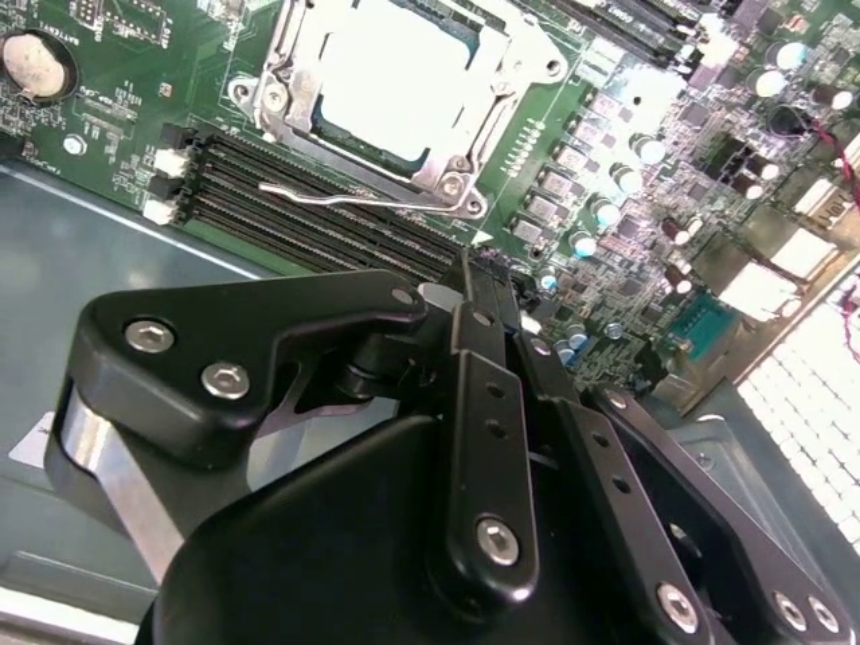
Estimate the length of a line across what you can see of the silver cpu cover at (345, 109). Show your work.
True size ≈ 9.7 cm
Opposite edges: (242, 109), (515, 109)
Apparent size = 515 - 242 = 273 px
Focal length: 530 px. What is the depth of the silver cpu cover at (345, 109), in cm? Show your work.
Distance = focal length · true size / apparent size = 530 · 9.7 / 273 = 18.8 cm
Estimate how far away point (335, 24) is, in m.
0.17
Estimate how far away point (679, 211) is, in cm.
20.6
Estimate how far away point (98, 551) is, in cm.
11.2
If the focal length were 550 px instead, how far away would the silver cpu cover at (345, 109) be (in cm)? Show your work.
Distance = focal length · true size / apparent size = 550 · 9.7 / 273 = 19.5 cm
